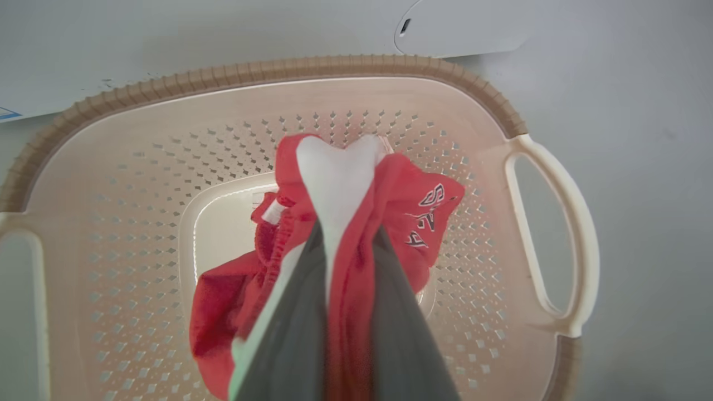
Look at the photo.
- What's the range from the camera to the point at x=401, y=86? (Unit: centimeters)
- I'd estimate 18.1 cm.
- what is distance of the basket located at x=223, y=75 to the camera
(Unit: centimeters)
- Estimated at 15.3 cm.
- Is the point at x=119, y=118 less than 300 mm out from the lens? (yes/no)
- yes
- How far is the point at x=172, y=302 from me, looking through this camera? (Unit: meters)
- 0.249 m, roughly.
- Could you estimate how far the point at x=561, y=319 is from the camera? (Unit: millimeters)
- 152 mm.
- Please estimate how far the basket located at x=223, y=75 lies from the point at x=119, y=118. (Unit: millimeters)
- 72 mm
